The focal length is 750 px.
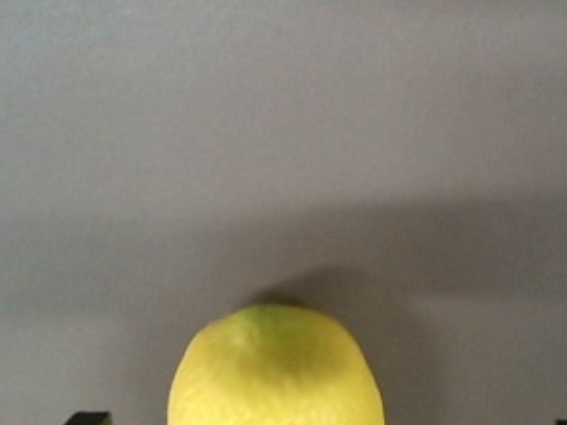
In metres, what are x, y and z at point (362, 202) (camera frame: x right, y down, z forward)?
(0.025, -0.003, 0.232)

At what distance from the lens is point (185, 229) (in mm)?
242

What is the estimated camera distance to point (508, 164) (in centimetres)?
22.2

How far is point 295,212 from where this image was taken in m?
0.236

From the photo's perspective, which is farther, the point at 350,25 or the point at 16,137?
the point at 16,137

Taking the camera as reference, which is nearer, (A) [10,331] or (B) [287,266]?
(B) [287,266]

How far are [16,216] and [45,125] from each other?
1.26 inches

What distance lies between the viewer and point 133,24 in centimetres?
22.1

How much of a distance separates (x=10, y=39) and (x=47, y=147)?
3.3 centimetres

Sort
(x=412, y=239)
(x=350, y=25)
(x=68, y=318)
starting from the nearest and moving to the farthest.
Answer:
(x=350, y=25) < (x=412, y=239) < (x=68, y=318)

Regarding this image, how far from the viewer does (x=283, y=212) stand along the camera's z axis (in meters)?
0.236

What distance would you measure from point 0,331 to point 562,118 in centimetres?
19.5

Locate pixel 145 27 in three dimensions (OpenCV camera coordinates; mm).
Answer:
(-40, -54, 221)

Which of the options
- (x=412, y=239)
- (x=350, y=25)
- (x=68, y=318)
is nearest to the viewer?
(x=350, y=25)

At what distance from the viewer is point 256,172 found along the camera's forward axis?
0.762 feet

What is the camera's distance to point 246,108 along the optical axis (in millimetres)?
225

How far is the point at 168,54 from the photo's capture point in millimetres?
223

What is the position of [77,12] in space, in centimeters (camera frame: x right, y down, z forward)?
(-5.9, -5.8, 22.1)

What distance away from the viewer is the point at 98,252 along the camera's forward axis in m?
0.248

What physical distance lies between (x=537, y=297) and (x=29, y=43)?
0.573 feet

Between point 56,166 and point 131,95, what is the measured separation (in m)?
0.034
